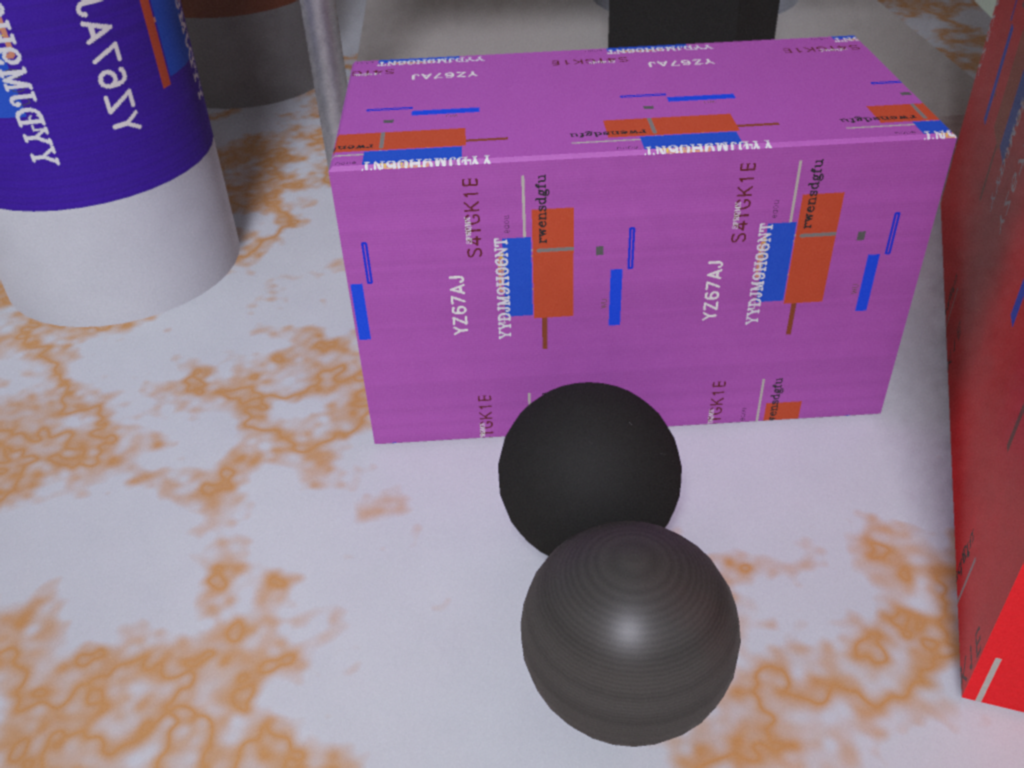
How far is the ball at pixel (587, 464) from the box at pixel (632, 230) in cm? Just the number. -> 5.6
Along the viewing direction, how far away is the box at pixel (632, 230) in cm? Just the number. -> 20.8
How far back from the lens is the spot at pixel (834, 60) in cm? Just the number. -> 23.3
